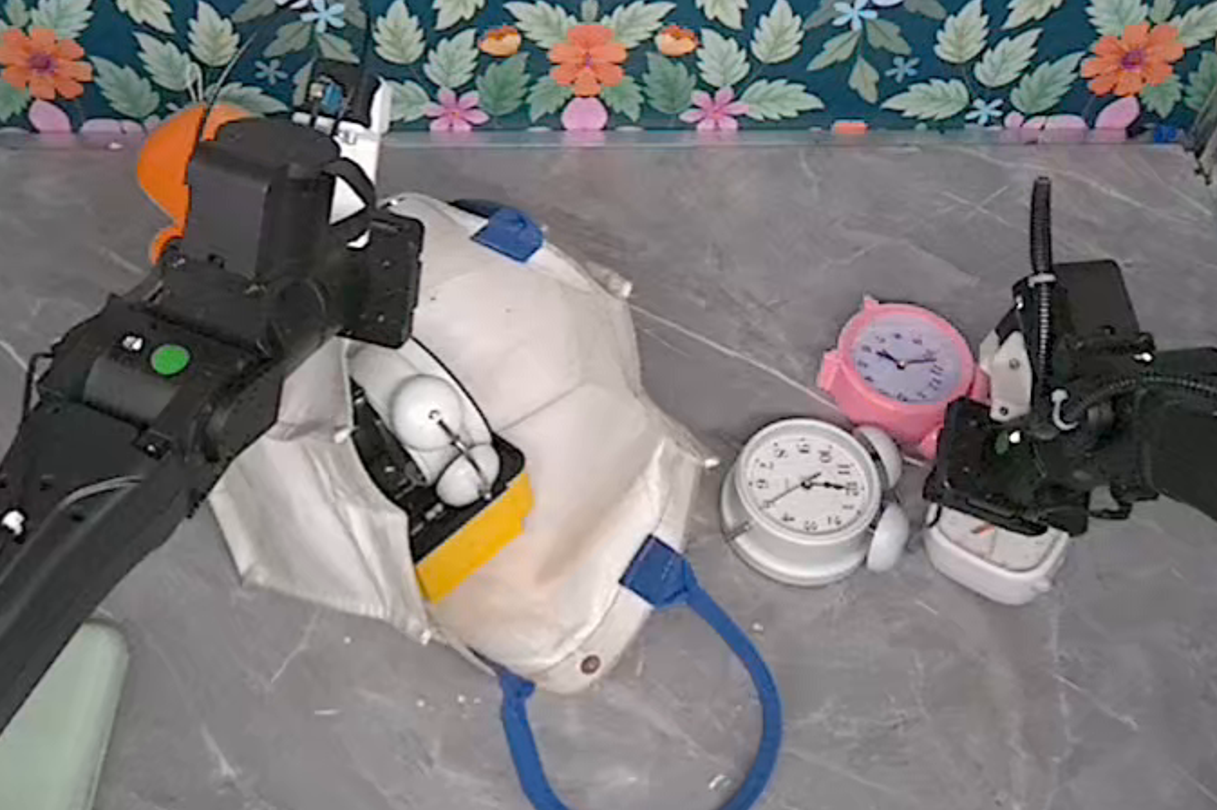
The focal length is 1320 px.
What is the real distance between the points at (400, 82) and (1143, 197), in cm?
68.4
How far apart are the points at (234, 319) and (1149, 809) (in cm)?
68.8
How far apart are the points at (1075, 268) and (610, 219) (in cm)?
47.1
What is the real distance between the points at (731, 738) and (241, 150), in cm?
55.0
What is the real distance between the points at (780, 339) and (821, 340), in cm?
3.4
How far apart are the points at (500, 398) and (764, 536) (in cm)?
22.6
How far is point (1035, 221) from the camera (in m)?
0.790
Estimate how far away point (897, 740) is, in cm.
88.5
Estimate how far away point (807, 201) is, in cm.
119.6
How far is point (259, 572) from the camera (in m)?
0.945
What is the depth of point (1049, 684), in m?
0.909
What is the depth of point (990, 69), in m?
1.215
